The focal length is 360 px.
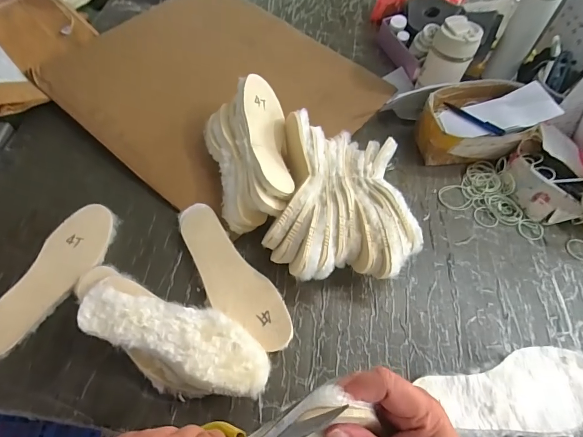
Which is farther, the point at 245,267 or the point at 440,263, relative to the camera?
the point at 440,263

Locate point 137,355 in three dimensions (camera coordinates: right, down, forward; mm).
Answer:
(-211, 188, 481)

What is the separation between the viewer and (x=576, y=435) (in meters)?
0.493

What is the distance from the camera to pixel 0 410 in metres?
0.449

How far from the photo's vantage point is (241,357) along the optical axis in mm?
463

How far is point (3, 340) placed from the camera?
48.4 cm

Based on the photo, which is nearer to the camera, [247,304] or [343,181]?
[247,304]

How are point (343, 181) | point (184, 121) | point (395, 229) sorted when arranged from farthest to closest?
point (184, 121)
point (343, 181)
point (395, 229)

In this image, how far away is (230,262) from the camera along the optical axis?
1.849 feet

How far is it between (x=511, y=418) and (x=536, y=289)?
216 millimetres

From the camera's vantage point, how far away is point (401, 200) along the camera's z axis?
0.565 metres

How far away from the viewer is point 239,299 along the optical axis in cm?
54.0

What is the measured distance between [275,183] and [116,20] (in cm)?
65.9

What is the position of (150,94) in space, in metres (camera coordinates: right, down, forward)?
(-0.300, -0.263, 0.749)

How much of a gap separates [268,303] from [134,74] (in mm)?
577

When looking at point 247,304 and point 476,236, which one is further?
point 476,236

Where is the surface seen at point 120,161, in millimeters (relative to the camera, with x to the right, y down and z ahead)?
(-323, -107, 662)

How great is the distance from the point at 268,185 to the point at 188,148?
22.4cm

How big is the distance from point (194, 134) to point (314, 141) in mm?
247

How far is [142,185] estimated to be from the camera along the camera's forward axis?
25.69 inches

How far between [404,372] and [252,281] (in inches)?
9.92

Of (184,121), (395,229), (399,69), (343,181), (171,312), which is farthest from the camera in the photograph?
(399,69)

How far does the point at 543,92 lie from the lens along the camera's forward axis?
2.273ft
